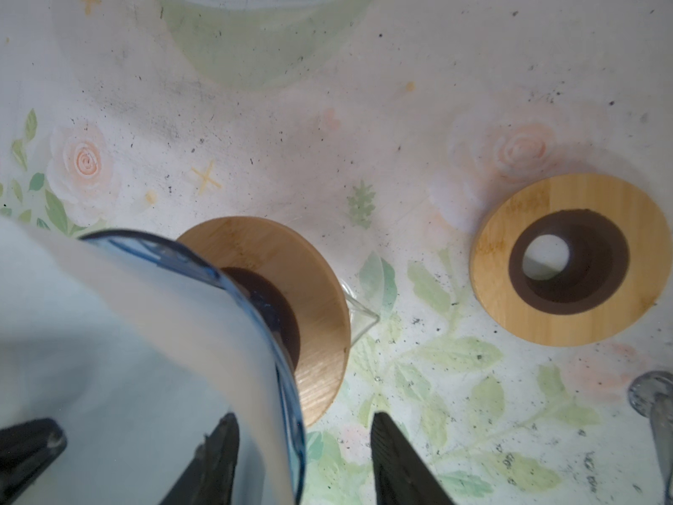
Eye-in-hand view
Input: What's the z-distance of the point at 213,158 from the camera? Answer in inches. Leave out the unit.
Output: 9.6
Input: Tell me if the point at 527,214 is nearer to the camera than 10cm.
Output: No
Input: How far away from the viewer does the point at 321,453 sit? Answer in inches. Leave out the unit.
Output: 10.2
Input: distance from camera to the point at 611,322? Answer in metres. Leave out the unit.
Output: 0.188
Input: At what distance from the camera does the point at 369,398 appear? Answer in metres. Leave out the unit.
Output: 0.246
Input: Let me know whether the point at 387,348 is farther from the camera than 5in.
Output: Yes
